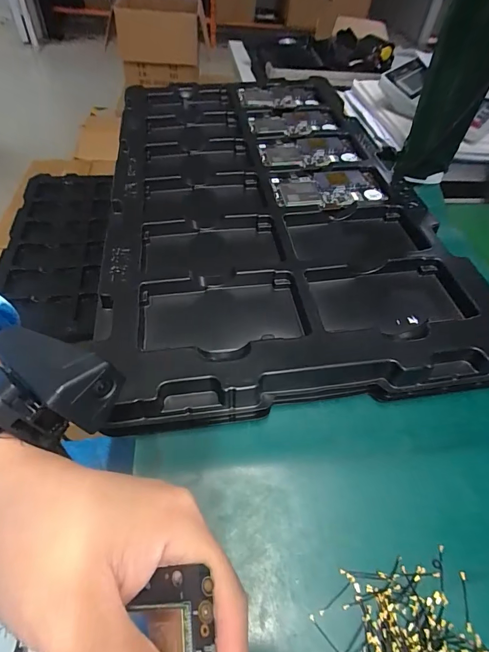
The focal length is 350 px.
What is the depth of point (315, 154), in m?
0.454
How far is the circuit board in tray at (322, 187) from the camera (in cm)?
40.6
